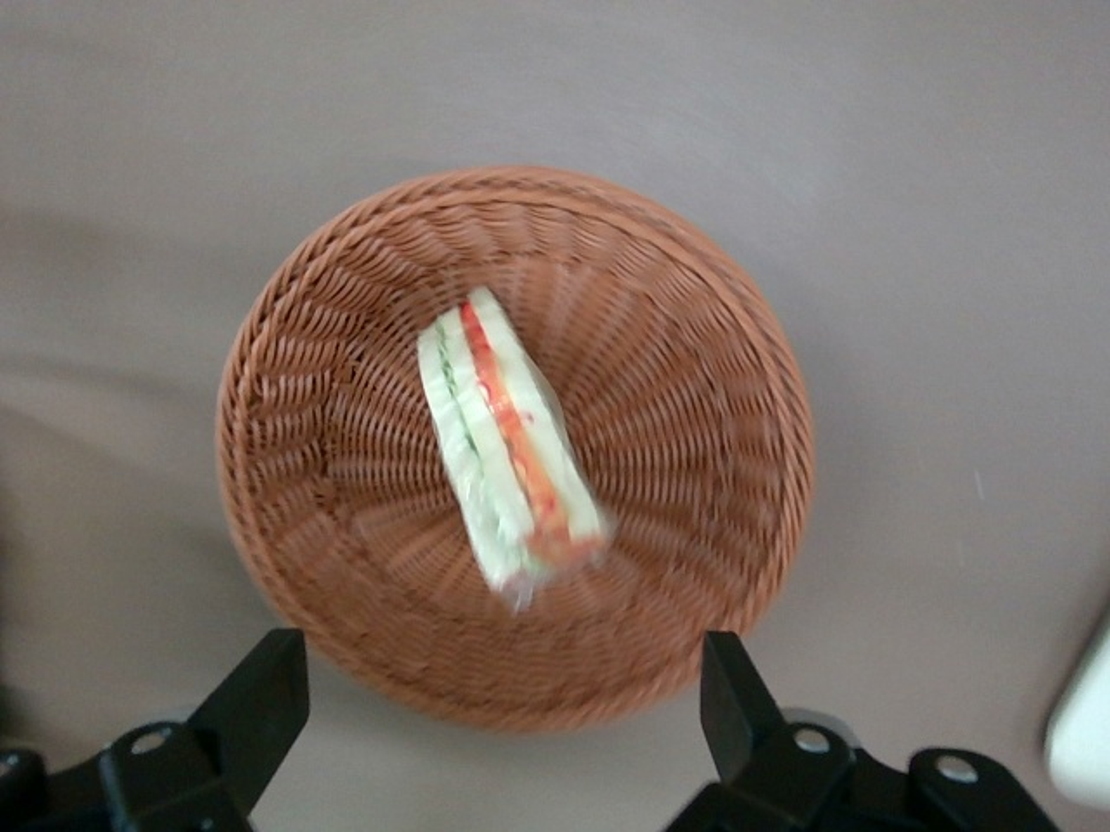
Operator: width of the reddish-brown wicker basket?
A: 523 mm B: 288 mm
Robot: B: 288 mm
